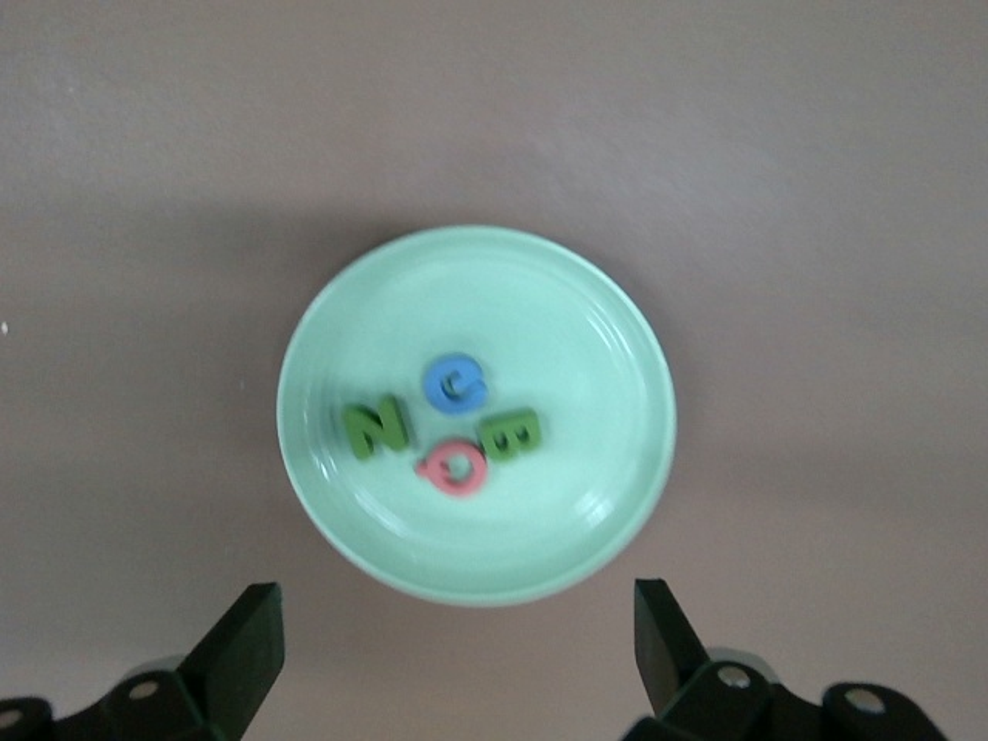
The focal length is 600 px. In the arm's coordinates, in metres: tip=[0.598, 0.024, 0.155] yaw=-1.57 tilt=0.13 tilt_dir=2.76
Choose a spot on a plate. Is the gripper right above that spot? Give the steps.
Plate: at (619, 510)
Spot straight below the gripper: (488, 417)
Gap right in the picture ≈ 0.069 m
Gap up in the picture ≈ -0.048 m
Picture right, in the arm's axes = (cos(yaw), sin(yaw)) = (cos(-1.57), sin(-1.57)) = (0.001, -1.000)
Picture up, in the arm's axes = (-sin(yaw), cos(yaw)) = (1.000, 0.001)
Move = gap right × picture right + gap up × picture up = 0.069 × (0.001, -1.000) + (-0.048) × (1.000, 0.001) = (-0.048, -0.069) m
Target = tip + move = (0.598, 0.024) + (-0.048, -0.069) = (0.550, -0.045) m
Length of the move = √((-0.048)² + (-0.069)²) = 0.084 m
Lined up (within 0.02 m)? 0.084 ≥ 0.02, so no
